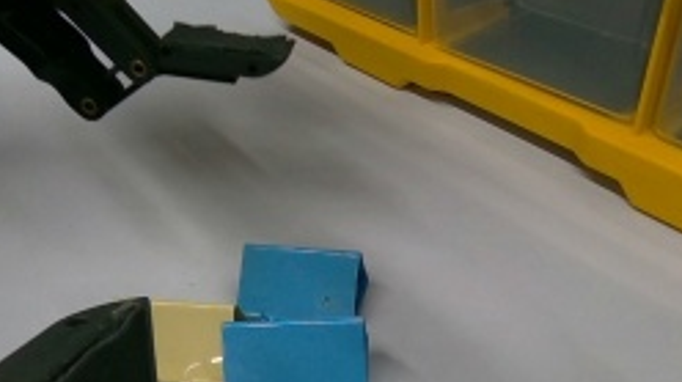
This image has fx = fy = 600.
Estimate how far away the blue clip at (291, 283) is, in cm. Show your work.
Real size ≈ 4.3 cm
Edge pixels: (239, 280), (365, 289)
Size in the image = √((365 − 239)² + (289 − 280)²) = 126 px
Distance = focal length × real size ÷ size in the image = 600 × 4.3 ÷ 126 = 20.5 cm
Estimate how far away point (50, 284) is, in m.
0.23
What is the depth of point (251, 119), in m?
0.31
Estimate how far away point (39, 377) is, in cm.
6.5
